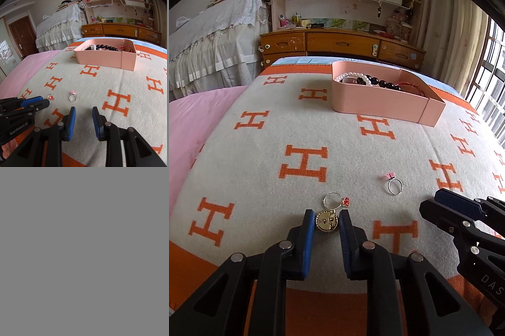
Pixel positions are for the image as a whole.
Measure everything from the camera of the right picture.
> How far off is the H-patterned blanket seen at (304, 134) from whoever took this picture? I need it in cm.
It's 18.4 centimetres away.
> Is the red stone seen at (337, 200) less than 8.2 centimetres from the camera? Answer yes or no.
no
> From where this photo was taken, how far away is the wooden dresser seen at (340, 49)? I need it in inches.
Roughly 34.1 inches.
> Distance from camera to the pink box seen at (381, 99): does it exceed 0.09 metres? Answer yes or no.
yes
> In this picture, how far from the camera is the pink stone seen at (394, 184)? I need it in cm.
Its depth is about 15.3 centimetres.
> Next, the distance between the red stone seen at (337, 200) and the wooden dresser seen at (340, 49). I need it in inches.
My estimate is 43.9 inches.
